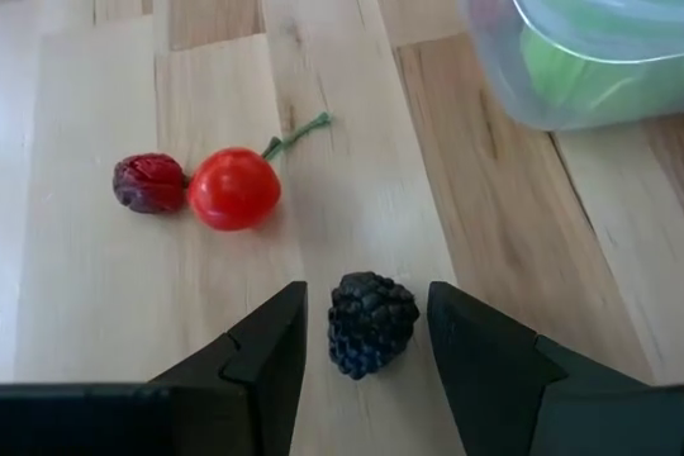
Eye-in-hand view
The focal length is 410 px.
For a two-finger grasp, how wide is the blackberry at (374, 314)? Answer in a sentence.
I'd put it at 21 millimetres.
